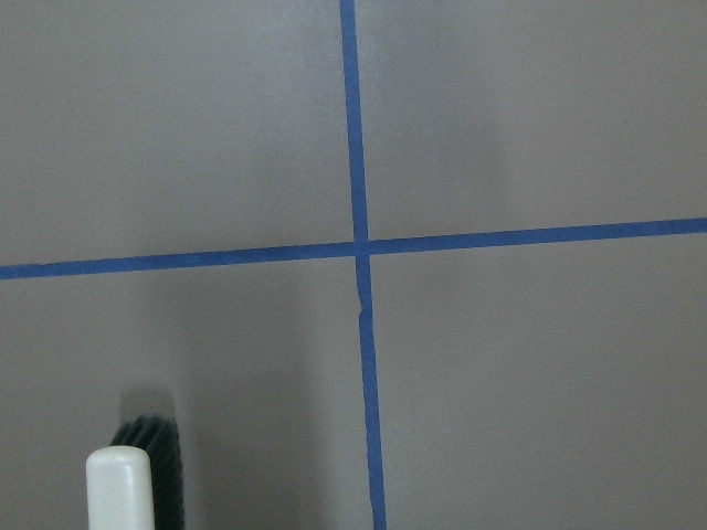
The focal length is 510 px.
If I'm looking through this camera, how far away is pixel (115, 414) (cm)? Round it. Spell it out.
Thirty-six centimetres

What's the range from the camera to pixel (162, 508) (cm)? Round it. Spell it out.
Thirty-six centimetres

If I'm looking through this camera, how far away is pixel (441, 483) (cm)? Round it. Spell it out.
Thirty-five centimetres

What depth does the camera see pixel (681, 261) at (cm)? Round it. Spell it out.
Thirty-five centimetres

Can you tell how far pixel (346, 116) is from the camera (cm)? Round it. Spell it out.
Thirty-six centimetres

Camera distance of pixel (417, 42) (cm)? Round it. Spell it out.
Thirty-six centimetres

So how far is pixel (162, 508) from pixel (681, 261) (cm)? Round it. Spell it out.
Forty centimetres

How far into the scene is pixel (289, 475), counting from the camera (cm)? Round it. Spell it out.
Thirty-six centimetres

